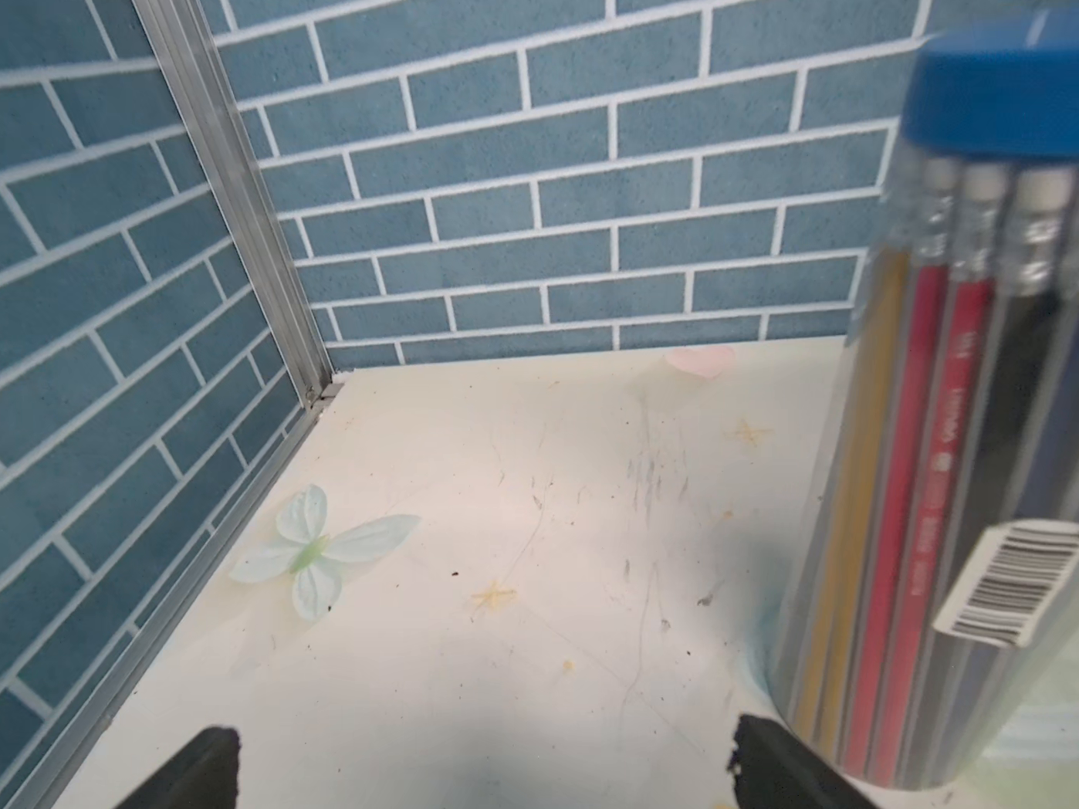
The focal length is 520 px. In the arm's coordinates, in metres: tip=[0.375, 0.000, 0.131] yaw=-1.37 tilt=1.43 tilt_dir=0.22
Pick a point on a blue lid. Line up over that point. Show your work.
Blue lid: pixel (1074, 95)
Spot straight below the gripper: below the picture
Gap right in the picture ≈ 0.099 m
Gap up in the picture ≈ 0.039 m
Picture right, in the arm's axes = (cos(yaw), sin(yaw)) = (cos(-1.37), sin(-1.37)) = (0.199, -0.980)
Picture up, in the arm's axes = (-sin(yaw), cos(yaw)) = (0.980, 0.199)
Move = gap right × picture right + gap up × picture up = 0.099 × (0.199, -0.980) + 0.039 × (0.980, 0.199) = (0.058, -0.089) m
Target = tip + move = (0.375, 0.000) + (0.058, -0.089) = (0.433, -0.089) m
Length of the move = √(0.058² + (-0.089)²) = 0.106 m
Lined up to begin with (within 0.02 m)? 0.106 ≥ 0.02, so no
